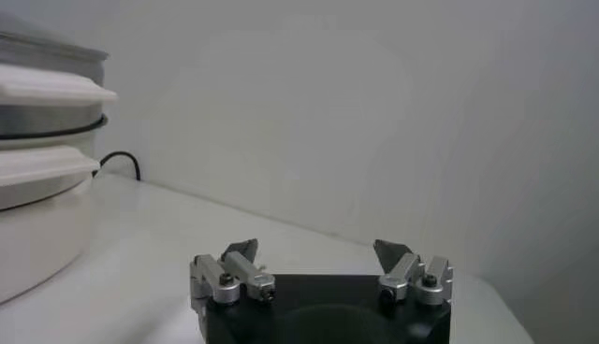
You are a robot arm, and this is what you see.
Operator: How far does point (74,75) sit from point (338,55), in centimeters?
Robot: Best guess: 33.7 centimeters.
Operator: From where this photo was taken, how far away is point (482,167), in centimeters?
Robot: Maybe 45.5 centimeters.
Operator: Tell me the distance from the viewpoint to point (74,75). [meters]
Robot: Roughly 0.252 meters from the viewpoint.
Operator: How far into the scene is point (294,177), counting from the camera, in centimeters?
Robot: It's 52.1 centimeters away.
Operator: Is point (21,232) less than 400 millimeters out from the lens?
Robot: Yes.
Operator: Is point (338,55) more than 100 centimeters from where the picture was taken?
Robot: No.
